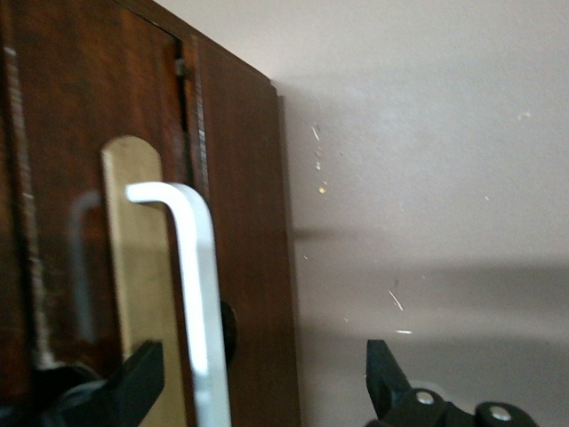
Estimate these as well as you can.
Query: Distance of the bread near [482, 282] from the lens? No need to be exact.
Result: Not in frame.
Query: Find a handle and give the pixel.
Result: [200, 294]
Query: In this photo, does the spot at pixel [433, 117] lie less than 18 in from the point the shot was taken from?
Result: Yes.
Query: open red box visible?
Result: No.
Query: Which is at a greater distance from the camera, the spot at pixel [538, 241] or the spot at pixel [78, 189]?
Result: The spot at pixel [538, 241].
